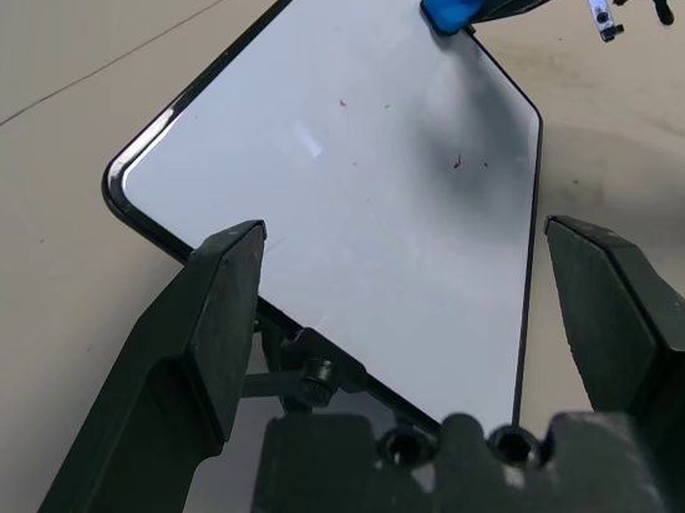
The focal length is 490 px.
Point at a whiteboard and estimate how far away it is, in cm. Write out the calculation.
Location: (381, 145)
Opposite edges: (236, 56), (518, 352)
Size in pixels = √((518 - 236)² + (352 - 56)²) = 409 px
Physical size ≈ 19.1 cm
Distance = focal length · physical size / size in pixels = 490 · 19.1 / 409 = 22.9 cm
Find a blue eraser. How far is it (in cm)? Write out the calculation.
Location: (450, 9)
Opposite edges: (421, 4), (471, 17)
Size in pixels = √((471 - 421)² + (17 - 4)²) = 52 px
Physical size ≈ 3.5 cm
Distance = focal length · physical size / size in pixels = 490 · 3.5 / 52 = 33.0 cm
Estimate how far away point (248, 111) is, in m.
0.192
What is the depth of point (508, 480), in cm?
5.5
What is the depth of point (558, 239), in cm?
11.4
